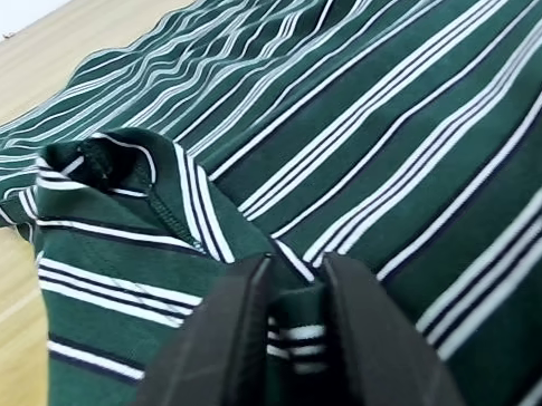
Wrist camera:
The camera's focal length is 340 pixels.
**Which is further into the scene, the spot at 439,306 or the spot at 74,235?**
The more distant is the spot at 74,235.

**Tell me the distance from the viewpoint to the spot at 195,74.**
About 22.4 cm.

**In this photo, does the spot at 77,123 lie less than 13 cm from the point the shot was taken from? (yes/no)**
no

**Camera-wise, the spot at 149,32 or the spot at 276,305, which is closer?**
It looks like the spot at 276,305 is nearer.

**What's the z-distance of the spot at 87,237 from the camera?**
It's roughly 11.4 cm from the lens.

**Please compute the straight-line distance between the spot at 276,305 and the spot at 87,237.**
It's about 7.2 cm.

